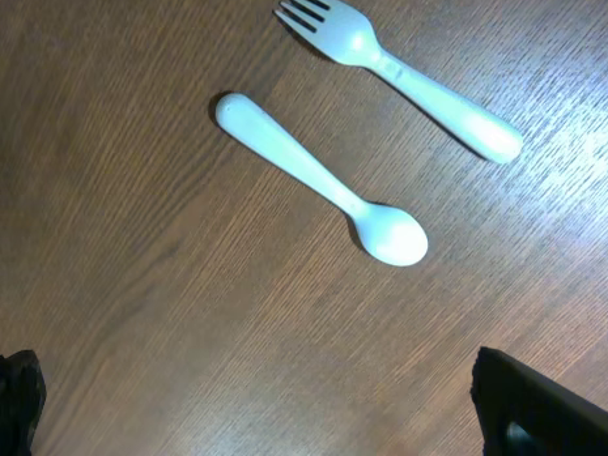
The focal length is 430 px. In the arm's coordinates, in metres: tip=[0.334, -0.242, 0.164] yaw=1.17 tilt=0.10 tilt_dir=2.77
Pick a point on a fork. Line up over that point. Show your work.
Fork: pixel (336, 29)
Where the gripper would land: (249, 183)
Offset right in the image: about 0.044 m
Offset up in the image: about 0.085 m
Image right, in the arm's axes = (cos(yaw), sin(yaw)) = (cos(1.17), sin(1.17)) = (0.390, 0.921)
Image up, in the arm's axes = (-sin(yaw), cos(yaw)) = (-0.921, 0.390)
Move = offset right * image right + offset up * image up = 0.044 * (0.390, 0.921) + 0.085 * (-0.921, 0.390) = (-0.061, 0.074) m
Goal = tip + move = (0.334, -0.242) + (-0.061, 0.074) = (0.273, -0.168) m
Length of the move = sqrt((-0.061)^2 + 0.074^2) = 0.096 m
Lined up before the move (within 0.02 m)? 0.096 >= 0.02, so no
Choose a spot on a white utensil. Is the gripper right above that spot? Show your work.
White utensil: pixel (391, 234)
Where the gripper would land: (249, 183)
Offset right in the image: about 0.086 m
Offset up in the image: about -0.030 m
Image right, in the arm's axes = (cos(yaw), sin(yaw)) = (cos(1.17), sin(1.17)) = (0.390, 0.921)
Image up, in the arm's axes = (-sin(yaw), cos(yaw)) = (-0.921, 0.390)
Move = offset right * image right + offset up * image up = 0.086 * (0.390, 0.921) + (-0.030) * (-0.921, 0.390) = (0.061, 0.068) m
Goal = tip + move = (0.334, -0.242) + (0.061, 0.068) = (0.395, -0.174) m
Length of the move = sqrt(0.061^2 + 0.068^2) = 0.091 m
Lined up (within 0.02 m)? 0.091 >= 0.02, so no
